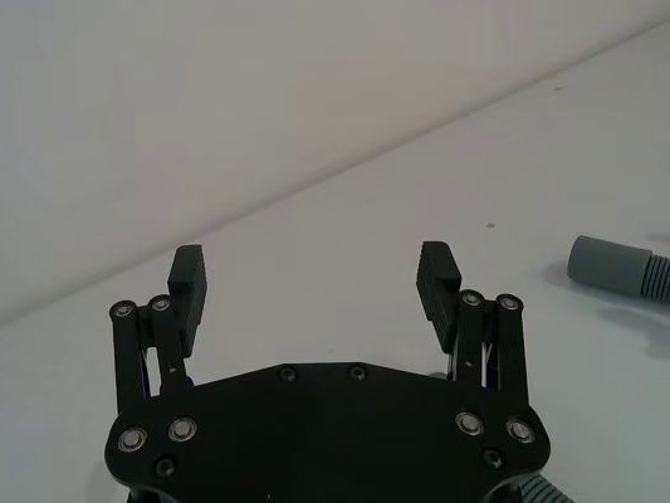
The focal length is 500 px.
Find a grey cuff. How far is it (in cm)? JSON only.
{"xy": [609, 263], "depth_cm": 27.4}
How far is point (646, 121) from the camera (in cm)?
43.7
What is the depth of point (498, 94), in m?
0.57
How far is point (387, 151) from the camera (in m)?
0.52
